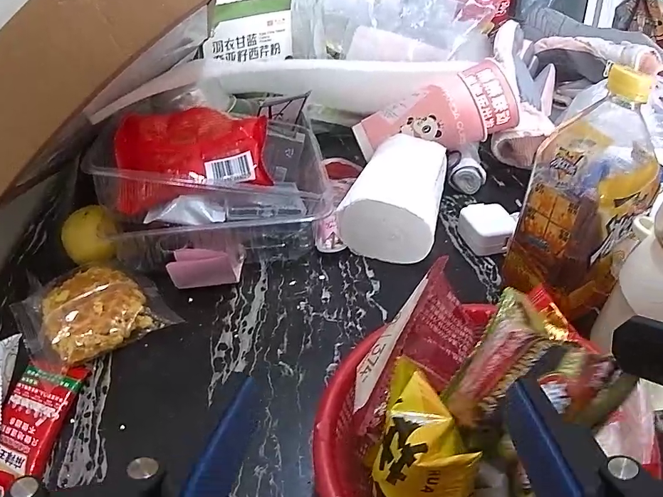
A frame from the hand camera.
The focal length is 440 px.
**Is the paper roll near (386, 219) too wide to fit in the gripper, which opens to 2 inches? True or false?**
true

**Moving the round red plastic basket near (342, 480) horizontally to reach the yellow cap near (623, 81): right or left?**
right

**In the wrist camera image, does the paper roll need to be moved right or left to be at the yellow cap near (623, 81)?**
right

